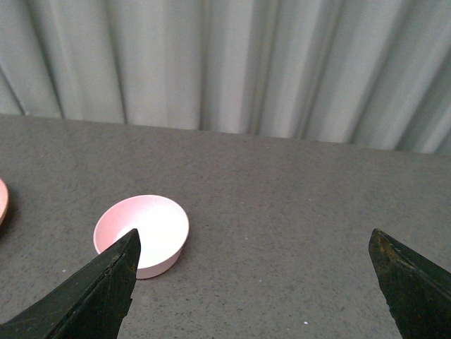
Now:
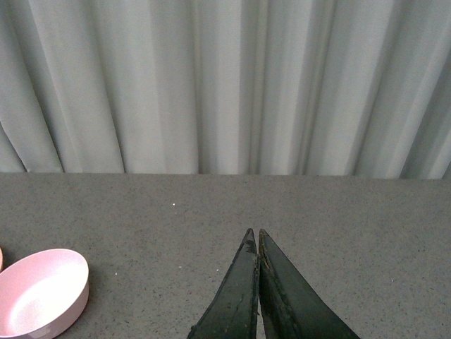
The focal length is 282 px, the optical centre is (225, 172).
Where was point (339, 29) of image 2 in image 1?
out of view
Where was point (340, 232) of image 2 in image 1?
[332, 195]
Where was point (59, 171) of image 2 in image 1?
[58, 117]
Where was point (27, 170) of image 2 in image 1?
[26, 113]
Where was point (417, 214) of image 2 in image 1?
[407, 184]
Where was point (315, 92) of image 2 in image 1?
[323, 55]
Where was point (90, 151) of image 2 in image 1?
[91, 98]
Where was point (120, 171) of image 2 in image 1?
[121, 122]
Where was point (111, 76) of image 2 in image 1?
[116, 20]
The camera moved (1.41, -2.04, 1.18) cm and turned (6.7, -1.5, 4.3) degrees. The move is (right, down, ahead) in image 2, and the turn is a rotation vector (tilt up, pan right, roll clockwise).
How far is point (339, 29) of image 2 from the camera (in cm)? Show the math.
Match in image 1: out of view, so can't triangulate
Depth ≈ 53.7 cm
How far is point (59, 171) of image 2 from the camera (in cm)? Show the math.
Match in image 1: (58, 117)
Lens distortion: small
With the camera's turn undone = (58, 117) rotated by (-6.7, 1.5, -4.3) degrees = (68, 163)
Shift in x = 68 − 59 = 9 px, too small to triangulate
Depth ≈ 66.6 cm
